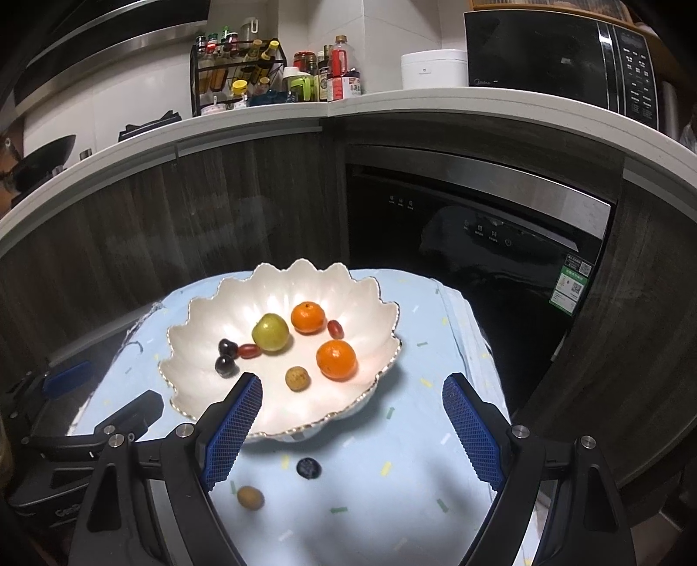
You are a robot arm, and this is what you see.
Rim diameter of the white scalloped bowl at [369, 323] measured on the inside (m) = 0.273
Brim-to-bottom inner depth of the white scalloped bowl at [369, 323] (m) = 0.061
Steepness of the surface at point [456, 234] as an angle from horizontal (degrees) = 89
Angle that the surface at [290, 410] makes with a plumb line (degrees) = 83
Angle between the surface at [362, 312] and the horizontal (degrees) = 52
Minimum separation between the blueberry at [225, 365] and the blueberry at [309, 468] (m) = 0.142
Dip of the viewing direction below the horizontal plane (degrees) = 33
